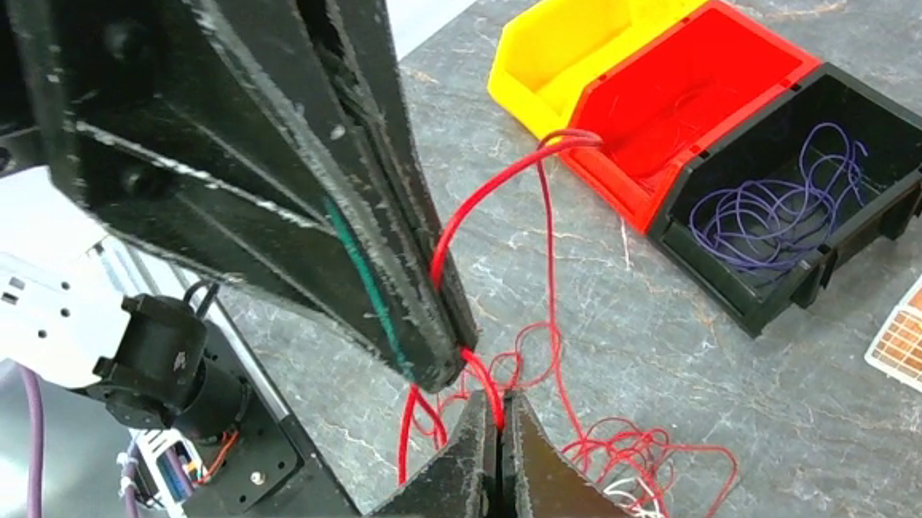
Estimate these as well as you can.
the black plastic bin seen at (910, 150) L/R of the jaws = right
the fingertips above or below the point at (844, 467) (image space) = above
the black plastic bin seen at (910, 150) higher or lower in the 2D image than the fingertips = higher
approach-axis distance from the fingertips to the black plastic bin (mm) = 292
